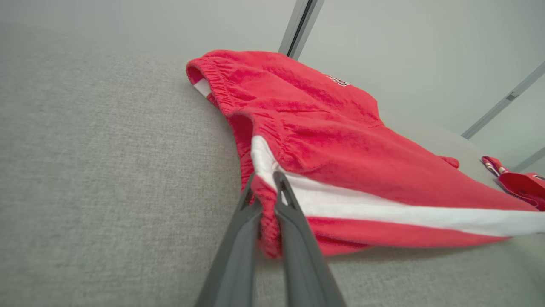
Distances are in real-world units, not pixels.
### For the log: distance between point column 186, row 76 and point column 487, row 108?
Approximately 1.296 m.

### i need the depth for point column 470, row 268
Roughly 0.165 m.

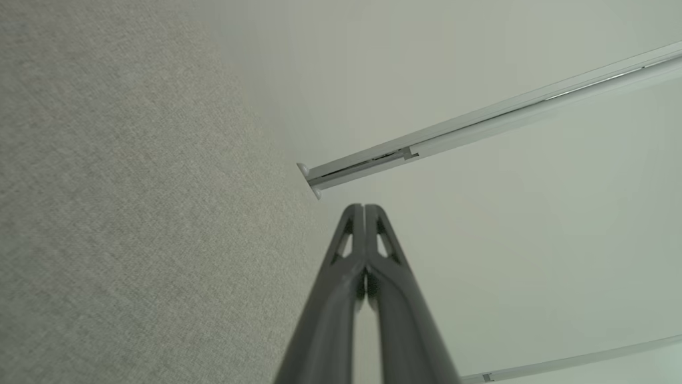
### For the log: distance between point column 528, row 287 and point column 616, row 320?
Approximately 0.377 m.

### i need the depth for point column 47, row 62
Roughly 0.176 m.

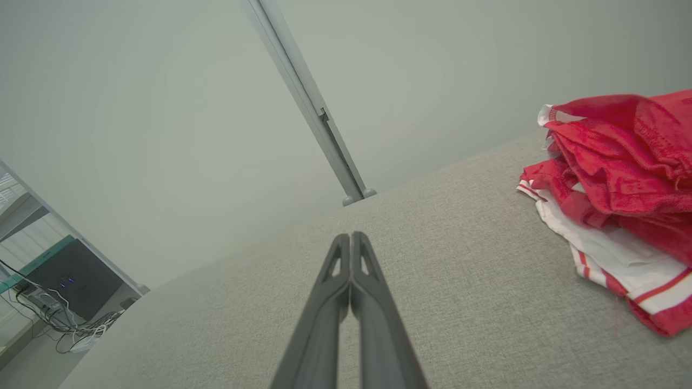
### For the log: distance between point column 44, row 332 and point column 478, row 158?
Approximately 2.798 m.

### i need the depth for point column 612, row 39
Roughly 0.572 m.

